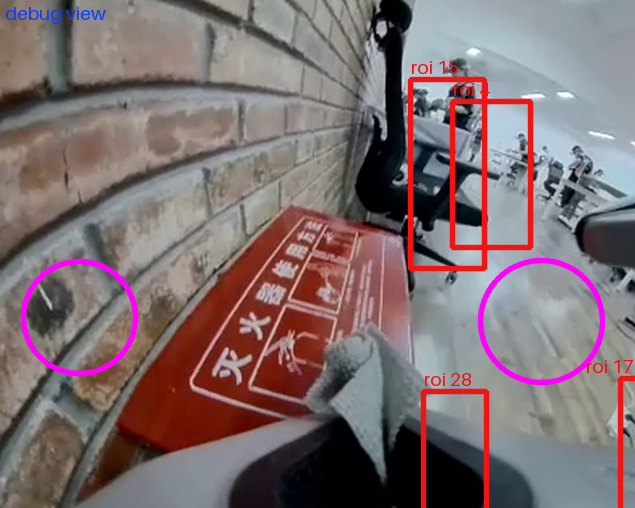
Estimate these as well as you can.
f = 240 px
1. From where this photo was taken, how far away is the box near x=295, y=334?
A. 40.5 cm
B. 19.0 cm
B. 19.0 cm
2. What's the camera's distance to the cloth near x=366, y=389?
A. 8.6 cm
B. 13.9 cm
A. 8.6 cm
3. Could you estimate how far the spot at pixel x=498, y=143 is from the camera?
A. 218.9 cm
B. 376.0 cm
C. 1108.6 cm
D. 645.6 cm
B. 376.0 cm
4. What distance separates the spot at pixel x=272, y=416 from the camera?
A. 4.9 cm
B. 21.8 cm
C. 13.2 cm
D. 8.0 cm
C. 13.2 cm
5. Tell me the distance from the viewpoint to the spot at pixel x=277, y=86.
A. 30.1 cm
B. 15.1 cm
A. 30.1 cm
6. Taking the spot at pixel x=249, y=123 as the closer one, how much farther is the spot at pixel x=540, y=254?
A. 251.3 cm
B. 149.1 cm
B. 149.1 cm
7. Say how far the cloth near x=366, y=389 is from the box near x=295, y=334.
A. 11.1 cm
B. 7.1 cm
A. 11.1 cm
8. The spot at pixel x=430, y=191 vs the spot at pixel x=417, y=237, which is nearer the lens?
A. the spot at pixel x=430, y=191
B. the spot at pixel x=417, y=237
A. the spot at pixel x=430, y=191
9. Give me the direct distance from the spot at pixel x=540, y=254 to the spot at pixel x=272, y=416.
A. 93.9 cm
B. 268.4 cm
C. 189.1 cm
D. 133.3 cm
B. 268.4 cm
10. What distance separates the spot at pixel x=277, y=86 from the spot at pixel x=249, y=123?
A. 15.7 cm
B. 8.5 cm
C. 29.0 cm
B. 8.5 cm
